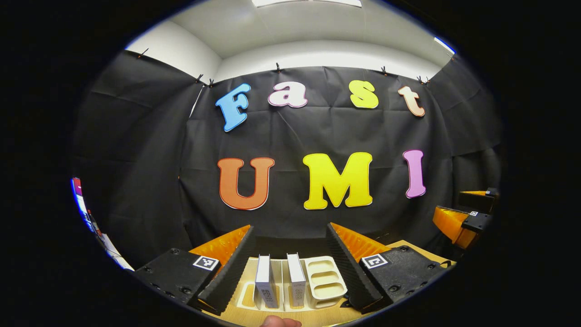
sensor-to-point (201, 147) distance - 0.732 m
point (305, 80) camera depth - 0.822 m
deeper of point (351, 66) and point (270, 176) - point (351, 66)
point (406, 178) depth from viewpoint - 0.569 m
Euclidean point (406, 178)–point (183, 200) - 1.240 m
